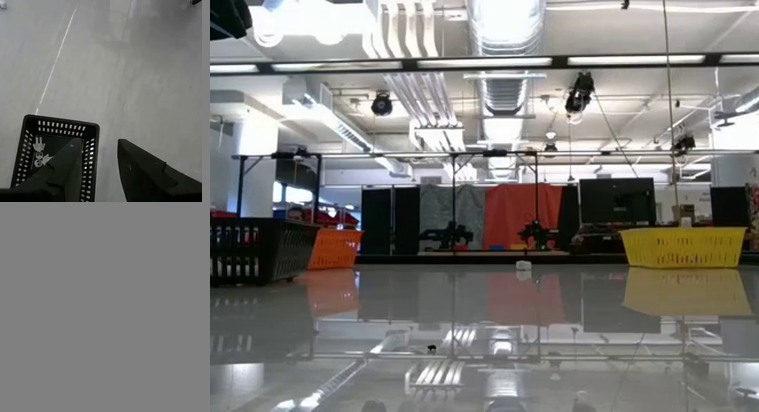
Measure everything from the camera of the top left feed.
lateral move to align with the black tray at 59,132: Left: 2 in.
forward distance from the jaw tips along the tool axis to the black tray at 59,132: 8 in.
